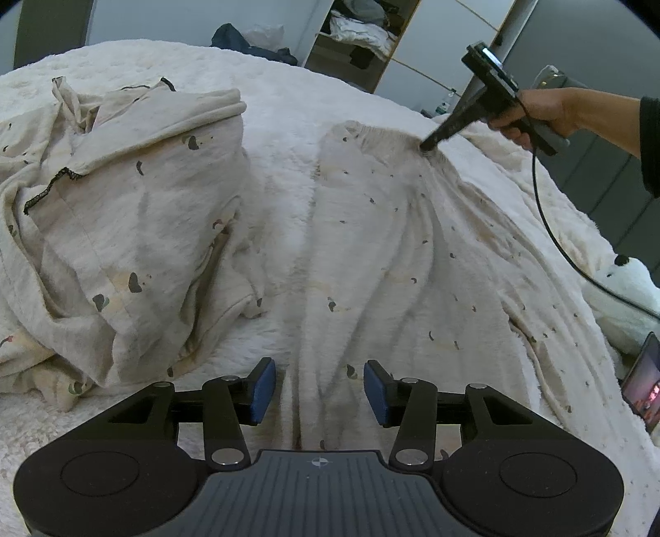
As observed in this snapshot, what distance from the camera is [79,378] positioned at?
0.336 feet

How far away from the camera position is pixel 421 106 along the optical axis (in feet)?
5.17

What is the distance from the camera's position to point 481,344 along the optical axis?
0.734ft

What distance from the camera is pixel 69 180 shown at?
0.303 feet

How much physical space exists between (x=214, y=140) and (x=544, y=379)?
1.162 feet

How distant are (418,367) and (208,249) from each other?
145 mm

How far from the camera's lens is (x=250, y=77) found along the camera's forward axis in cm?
53.0

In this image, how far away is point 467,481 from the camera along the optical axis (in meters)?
0.05

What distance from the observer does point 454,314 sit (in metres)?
0.23

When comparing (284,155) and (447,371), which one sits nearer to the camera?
(447,371)

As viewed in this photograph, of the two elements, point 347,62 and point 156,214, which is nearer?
point 156,214

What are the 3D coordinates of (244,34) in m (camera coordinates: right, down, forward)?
(-0.445, -1.542, 1.294)

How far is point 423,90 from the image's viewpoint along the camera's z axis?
1.50 metres

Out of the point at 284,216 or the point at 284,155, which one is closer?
the point at 284,216

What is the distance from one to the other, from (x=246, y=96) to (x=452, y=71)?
67.08 inches

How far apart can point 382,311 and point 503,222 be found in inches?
14.65

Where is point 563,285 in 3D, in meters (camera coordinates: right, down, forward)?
(0.438, -0.021, 0.435)

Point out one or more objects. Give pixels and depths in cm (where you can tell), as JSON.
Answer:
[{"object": "white stuffed toy", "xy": [627, 281]}, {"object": "black cable", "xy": [565, 255]}, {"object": "lit phone", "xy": [643, 379]}, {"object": "open shelf", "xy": [359, 32], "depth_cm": 126.2}]
